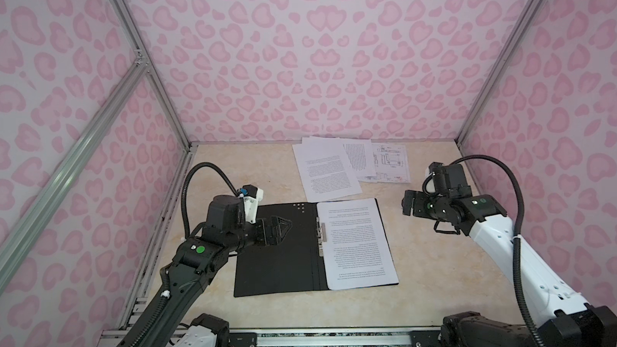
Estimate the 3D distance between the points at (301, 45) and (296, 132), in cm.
38.1
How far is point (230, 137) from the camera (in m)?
1.25
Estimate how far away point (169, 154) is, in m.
1.15
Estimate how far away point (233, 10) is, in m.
0.87
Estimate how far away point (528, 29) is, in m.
0.87
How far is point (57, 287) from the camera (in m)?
0.65
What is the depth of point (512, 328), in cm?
53.0
